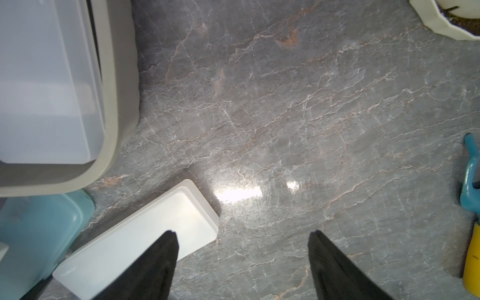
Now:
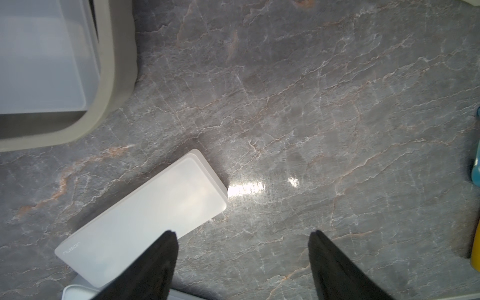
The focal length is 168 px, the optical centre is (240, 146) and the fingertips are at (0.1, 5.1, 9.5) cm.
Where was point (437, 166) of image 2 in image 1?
[425, 191]
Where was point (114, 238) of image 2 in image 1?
[109, 263]
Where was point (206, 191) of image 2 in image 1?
[196, 220]
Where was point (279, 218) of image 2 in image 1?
[269, 241]
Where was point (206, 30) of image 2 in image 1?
[193, 69]
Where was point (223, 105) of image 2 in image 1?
[211, 138]
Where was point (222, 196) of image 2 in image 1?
[212, 225]
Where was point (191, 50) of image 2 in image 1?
[180, 87]
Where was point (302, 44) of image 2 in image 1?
[287, 79]
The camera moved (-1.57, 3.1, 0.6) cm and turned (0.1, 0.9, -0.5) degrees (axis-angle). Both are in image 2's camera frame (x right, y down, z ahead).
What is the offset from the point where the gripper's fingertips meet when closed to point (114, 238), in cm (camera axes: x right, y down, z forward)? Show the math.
Same point in image 1: (109, 263)
Lens distortion: small, but non-square pixels can throw off triangulation
Depth by eye ~ 18.5 cm
Right of the camera ~ -14.0 cm
Down from the camera ~ 9.5 cm
From the fingertips = (right, down, depth) - fingertips = (-14.0, 9.5, 18.5) - (0.1, 5.1, 9.5) = (-14.1, 4.4, 9.0) cm
Between the fingers? no
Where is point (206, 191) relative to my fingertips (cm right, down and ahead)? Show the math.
Same point in image 1: (196, 220)
Lens distortion: small
Without the rotation = (196, 220) rotated by (-0.1, -0.9, 0.5) degrees = (192, 220)
Parallax in y = 220 - 191 = 29 px
Pixels from centre = 220 - 146 = 74 px
Depth = (focal length * move down - pixels from centre * move ahead) / parallax = (168 * 3.1 - 74 * 0.6) / 29 = (520.8 - 44.4) / 29 = 476.4 / 29 = 16.4 cm
Right of the camera ~ -3.4 cm
Down from the camera ~ 4.1 cm
From the fingertips = (right, down, depth) - fingertips = (-3.4, 4.1, 16.4) - (0.1, 5.1, 9.5) = (-3.5, -1.0, 6.9) cm
Between the fingers? no
